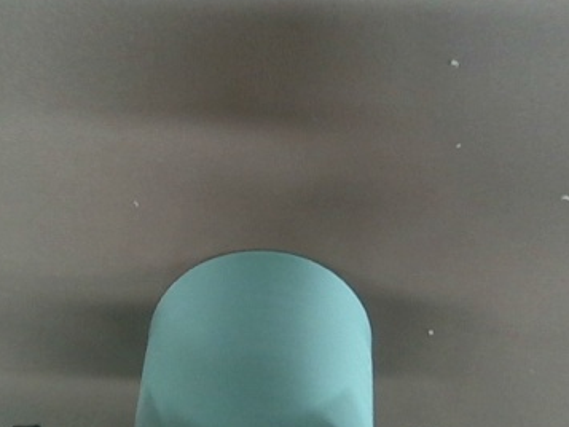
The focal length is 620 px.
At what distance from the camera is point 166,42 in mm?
168

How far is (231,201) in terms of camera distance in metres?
0.187

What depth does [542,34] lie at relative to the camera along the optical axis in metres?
0.168

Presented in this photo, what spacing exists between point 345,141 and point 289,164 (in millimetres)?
18

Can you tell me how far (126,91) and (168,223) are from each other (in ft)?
0.137

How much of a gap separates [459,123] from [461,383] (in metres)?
0.093

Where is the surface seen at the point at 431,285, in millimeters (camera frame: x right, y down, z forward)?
(47, 23, 199)

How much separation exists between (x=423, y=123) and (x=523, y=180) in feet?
0.118

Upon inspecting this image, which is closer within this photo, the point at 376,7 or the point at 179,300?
the point at 376,7

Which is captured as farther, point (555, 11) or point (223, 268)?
point (223, 268)

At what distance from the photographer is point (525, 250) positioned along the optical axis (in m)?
0.193

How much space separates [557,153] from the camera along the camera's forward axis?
0.181 meters

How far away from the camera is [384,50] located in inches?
6.66

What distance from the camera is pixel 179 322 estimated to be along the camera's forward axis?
17.6 centimetres

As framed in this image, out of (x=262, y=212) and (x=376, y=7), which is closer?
(x=376, y=7)

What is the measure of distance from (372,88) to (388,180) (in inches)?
1.11

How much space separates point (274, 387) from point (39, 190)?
9.5 cm

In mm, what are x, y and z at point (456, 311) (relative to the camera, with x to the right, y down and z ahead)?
(56, 32, 202)

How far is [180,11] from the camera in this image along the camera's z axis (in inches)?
6.49

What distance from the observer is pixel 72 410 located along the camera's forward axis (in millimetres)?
218

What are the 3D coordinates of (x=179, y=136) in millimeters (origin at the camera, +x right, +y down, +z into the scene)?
(-30, -22, 179)
